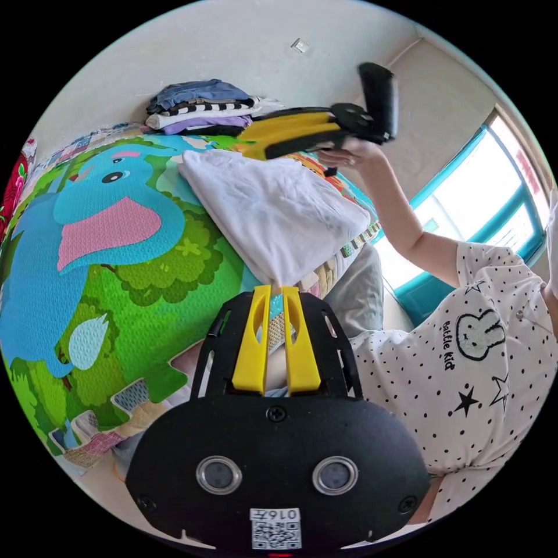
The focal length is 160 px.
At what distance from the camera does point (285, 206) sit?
0.942 ft

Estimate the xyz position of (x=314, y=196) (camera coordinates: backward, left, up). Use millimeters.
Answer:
(-367, -80, 218)

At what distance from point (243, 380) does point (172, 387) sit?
0.11 meters

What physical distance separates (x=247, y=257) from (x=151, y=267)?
118 millimetres

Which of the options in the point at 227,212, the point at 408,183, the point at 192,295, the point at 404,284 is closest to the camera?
the point at 192,295

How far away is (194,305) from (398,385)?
13.05 inches

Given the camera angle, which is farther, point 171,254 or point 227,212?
point 227,212

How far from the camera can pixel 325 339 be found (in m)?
0.08

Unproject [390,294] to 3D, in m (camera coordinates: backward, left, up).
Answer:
(-1.747, -1.345, -0.132)

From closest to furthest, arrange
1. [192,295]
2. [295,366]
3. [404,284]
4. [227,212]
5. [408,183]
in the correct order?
1. [295,366]
2. [192,295]
3. [227,212]
4. [408,183]
5. [404,284]

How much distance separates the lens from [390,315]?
60.58 inches

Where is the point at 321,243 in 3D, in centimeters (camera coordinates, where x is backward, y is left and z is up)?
(-26.8, -6.6, 6.9)

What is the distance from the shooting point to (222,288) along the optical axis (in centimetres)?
18.0

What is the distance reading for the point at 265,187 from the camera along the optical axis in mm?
302

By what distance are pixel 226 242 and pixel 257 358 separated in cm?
18.0

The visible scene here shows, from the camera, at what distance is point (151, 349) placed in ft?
0.38

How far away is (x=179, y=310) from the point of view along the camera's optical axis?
14.6 centimetres

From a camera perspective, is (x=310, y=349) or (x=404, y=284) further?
(x=404, y=284)

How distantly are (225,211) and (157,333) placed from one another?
18.1 cm

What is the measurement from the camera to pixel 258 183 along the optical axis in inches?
11.87

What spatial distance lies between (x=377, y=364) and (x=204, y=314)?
322mm

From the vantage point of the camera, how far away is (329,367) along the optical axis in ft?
0.21

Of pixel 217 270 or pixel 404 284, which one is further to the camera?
pixel 404 284
